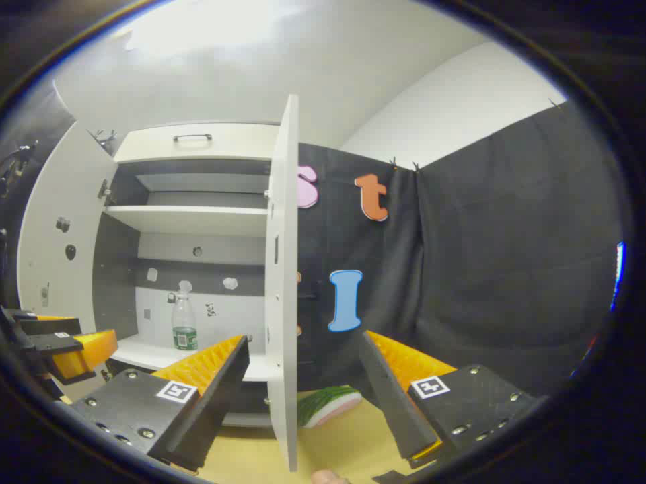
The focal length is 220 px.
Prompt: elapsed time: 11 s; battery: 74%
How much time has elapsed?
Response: 11 seconds

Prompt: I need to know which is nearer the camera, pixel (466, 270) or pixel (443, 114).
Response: pixel (466, 270)

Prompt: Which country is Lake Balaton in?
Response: Hungary

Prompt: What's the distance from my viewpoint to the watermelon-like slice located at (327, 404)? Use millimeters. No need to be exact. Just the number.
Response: 618

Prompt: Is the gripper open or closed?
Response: The gripper is open.

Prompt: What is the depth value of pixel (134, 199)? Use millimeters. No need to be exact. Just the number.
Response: 484

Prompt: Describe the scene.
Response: A white cabinet stands open, with a clear bottle with a green label on one of its shelves. Beside it, dark fabric hangs with colorful letter shapes on it, and a green, white and pink object lies below. Black and orange gripper fingers reach in from the bottom of the view.

